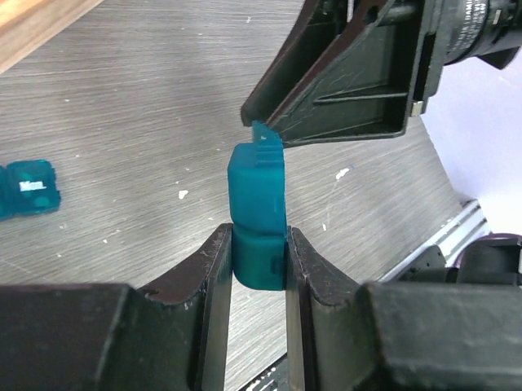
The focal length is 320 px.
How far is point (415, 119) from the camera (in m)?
0.602
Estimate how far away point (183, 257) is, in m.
0.300
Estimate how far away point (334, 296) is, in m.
0.071
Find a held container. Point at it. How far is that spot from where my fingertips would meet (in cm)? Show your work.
Where the fingertips would meet: at (256, 233), depth ≈ 14.9 cm
Held container: at (258, 204), depth ≈ 11.6 cm
Ahead = object depth − fingertip depth = 11.6 − 14.9 = -3.3 cm
Right of the fingertips ≈ 0.1 cm
Down from the fingertips ≈ -1.4 cm
Straight-line distance = √(ahead² + right² + down²) = √((-3.3)² + 0.1² + (-1.4)²) = 3.6 cm
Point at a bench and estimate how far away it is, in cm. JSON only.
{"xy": [122, 106], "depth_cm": 30.8}
